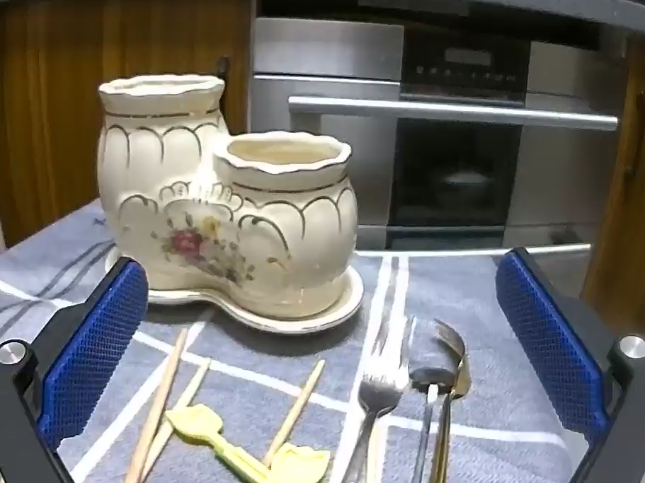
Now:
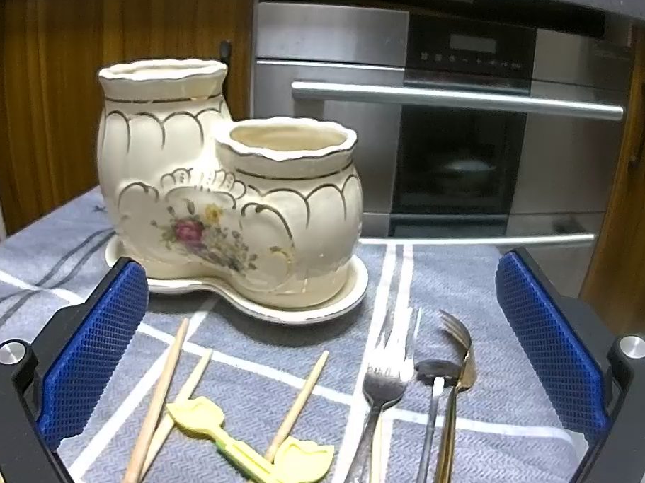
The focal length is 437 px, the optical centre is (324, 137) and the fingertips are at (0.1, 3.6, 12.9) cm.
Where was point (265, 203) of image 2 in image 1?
[261, 215]
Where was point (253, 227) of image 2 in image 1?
[250, 239]
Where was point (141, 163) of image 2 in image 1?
[141, 176]
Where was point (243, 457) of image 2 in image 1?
[241, 462]
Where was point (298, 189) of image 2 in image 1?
[294, 201]
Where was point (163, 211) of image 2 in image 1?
[162, 223]
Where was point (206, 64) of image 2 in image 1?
[204, 80]
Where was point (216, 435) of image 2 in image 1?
[214, 441]
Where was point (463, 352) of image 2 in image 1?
[457, 360]
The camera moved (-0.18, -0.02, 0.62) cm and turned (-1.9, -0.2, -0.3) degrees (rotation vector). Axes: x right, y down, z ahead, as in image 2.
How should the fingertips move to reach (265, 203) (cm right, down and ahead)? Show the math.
Match in image 1: (261, 215)
Lens distortion: small
Without the rotation = (261, 215) rotated by (1.9, 0.2, 0.3) degrees = (263, 200)
Shift in y = 200 − 203 = -3 px, too small to triangulate
Estimated depth ≈ 22.0 cm
Right of the camera = (x − centre x) × depth / focal length = (265 − 324) × 22.0 / 437 = -3.0 cm
Down from the camera = (y − centre y) × depth / focal length = (203 − 137) × 22.0 / 437 = 3.3 cm
Offset = (right, down, depth) − fingertips = (-3.0, 3.3, 22.0) − (0.1, 3.6, 12.9) = (-3.1, -0.3, 9.1) cm
Is that point where the fingertips would close? no
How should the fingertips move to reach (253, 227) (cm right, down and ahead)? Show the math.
Match in image 1: (250, 239)
Lens distortion: small
Without the rotation = (250, 239) rotated by (1.9, 0.2, 0.3) degrees = (252, 223)
Shift in y = 223 − 227 = -4 px, too small to triangulate
Estimated depth ≈ 22.2 cm
Right of the camera ≈ -3.7 cm
Down from the camera ≈ 4.7 cm
Offset = (right, down, depth) − fingertips = (-3.7, 4.7, 22.2) − (0.1, 3.6, 12.9) = (-3.8, 1.1, 9.3) cm
Is that point where the fingertips would close? no
